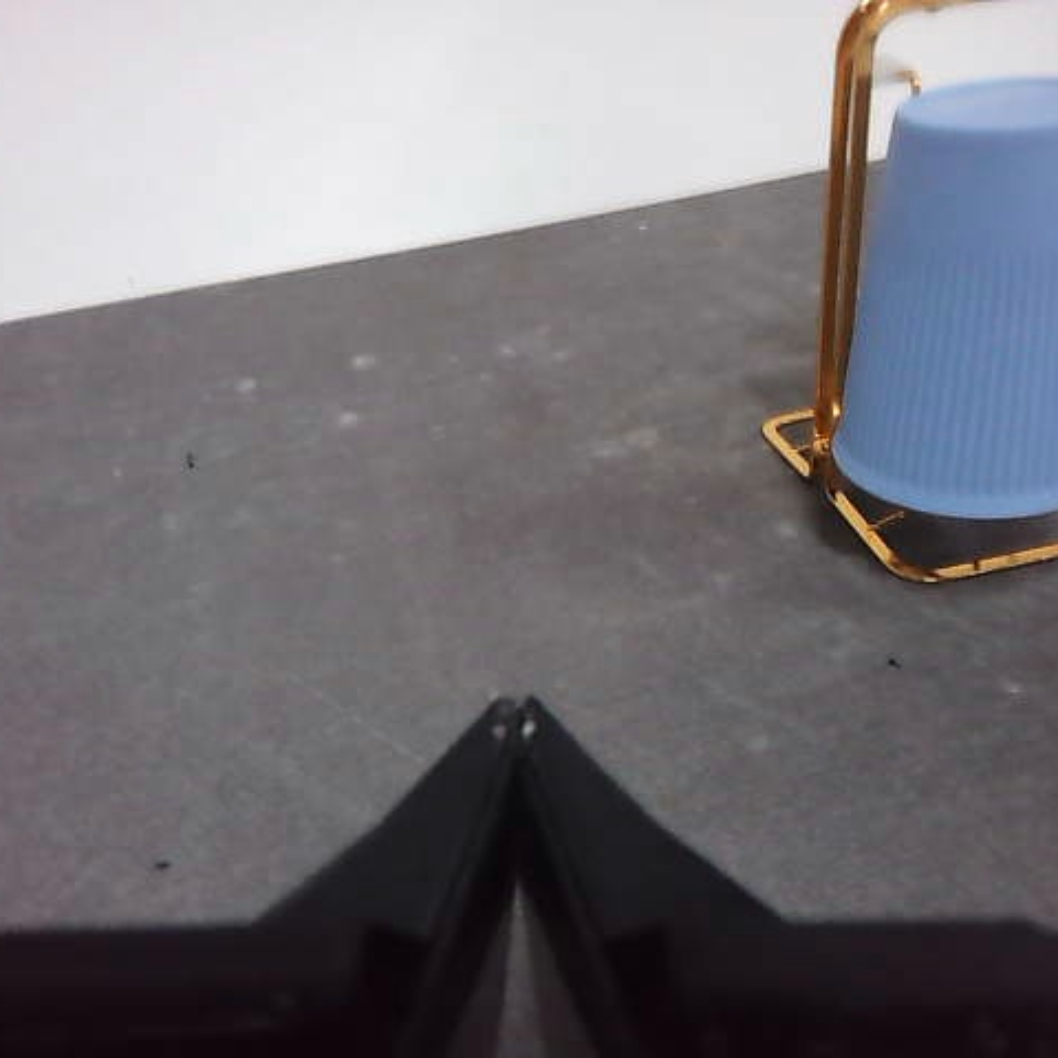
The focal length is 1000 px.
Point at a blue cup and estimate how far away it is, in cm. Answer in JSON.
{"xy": [979, 373], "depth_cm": 27.6}
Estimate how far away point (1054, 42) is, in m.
0.767
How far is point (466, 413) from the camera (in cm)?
47.9
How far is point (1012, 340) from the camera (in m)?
0.270
